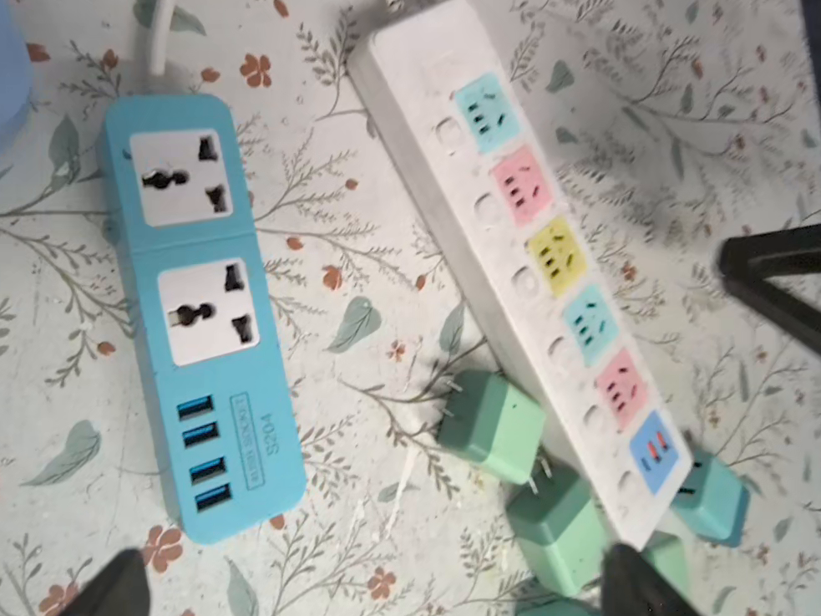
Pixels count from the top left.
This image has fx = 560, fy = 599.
If I put my fingers on the right side of the teal power strip at [181, 224], from the camera's view, are they between the teal power strip at [181, 224] and the green plug at [493, 422]?
=> Yes
From the camera's view, to catch the teal power strip at [181, 224] before it topples sideways into the blue square socket at [482, 102], put the support on its right or left side?
=> Right
